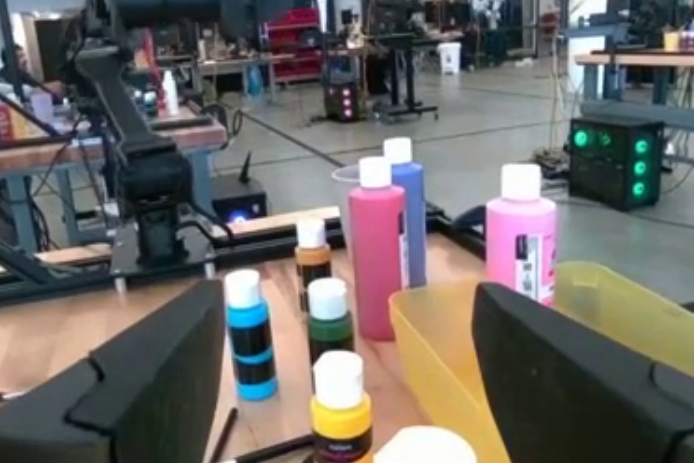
Should the gripper go up or down in the onboard camera view so it's aimed squarely at the small blue bottle near [250, 333]?

down

Along the gripper's pointing direction, would the small blue bottle near [250, 333] lie beyond a 200 mm advance? (yes/no)

yes

Compute the up-down displacement of the yellow bottle near [342, 406] from the gripper's pointing axis in the gripper frame.

160 mm down

Looking at the image, does the small blue bottle near [250, 333] sit to the right of the end effector? (yes/no)

no

Along the approach vector, what's the offset from the TCP to the yellow bottle near [342, 406]?

around 171 mm

